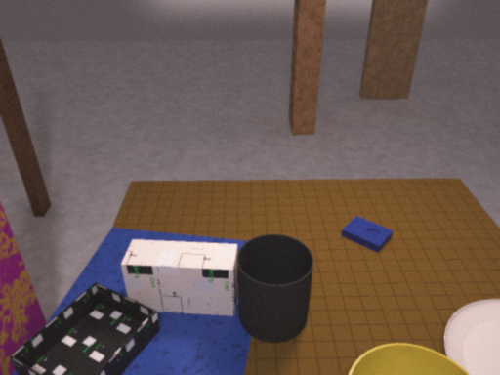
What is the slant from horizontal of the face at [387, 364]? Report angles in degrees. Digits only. 60
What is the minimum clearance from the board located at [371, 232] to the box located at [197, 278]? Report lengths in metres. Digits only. 0.248
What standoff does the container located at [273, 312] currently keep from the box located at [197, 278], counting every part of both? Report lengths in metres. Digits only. 0.005
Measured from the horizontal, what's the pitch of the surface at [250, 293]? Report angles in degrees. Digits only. 90
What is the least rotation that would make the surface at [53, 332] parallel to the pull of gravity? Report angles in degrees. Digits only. 0
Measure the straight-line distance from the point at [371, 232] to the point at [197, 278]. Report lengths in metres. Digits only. 0.377
